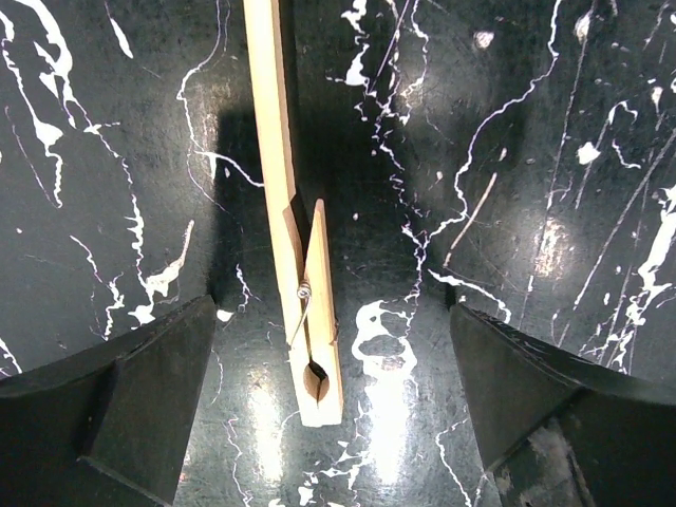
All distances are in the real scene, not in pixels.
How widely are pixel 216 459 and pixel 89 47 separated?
0.572ft

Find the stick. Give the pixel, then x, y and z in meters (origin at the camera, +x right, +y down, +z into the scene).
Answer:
(282, 190), at (-0.017, -0.020, 0.124)

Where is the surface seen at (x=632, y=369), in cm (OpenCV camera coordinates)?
(11.9, 4.5, 16.5)

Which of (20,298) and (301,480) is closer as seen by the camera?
(20,298)

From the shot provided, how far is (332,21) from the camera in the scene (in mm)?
113

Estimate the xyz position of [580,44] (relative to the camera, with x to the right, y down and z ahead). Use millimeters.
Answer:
(68, -60, 114)

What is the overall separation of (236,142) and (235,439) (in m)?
0.134

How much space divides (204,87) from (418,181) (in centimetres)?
7.1

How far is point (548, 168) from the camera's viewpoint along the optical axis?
130mm

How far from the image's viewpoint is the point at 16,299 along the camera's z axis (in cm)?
15.5

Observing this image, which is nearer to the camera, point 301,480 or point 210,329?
point 210,329

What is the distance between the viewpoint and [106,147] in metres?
0.129

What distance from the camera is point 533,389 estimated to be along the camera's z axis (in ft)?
0.292

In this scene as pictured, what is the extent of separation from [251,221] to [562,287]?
0.114 metres

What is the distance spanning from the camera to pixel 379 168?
131 mm

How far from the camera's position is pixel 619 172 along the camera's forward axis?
0.130 meters

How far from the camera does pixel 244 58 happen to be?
0.118 metres

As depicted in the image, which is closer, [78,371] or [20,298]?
[78,371]
